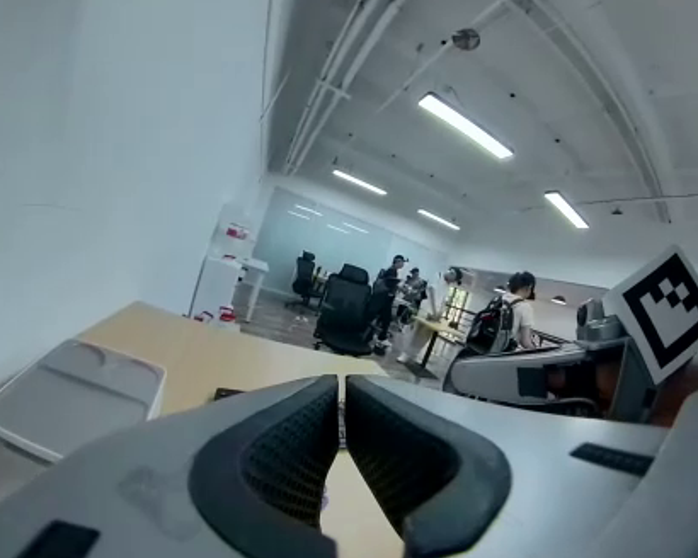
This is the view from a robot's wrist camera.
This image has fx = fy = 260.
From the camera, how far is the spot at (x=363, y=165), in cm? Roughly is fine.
466
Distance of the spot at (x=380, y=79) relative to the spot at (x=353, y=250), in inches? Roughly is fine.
117
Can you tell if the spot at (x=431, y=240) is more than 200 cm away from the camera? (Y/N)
Y
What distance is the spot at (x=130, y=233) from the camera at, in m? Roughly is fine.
0.58
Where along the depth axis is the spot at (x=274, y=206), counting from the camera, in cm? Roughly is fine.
455
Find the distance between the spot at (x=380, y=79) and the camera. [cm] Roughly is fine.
269
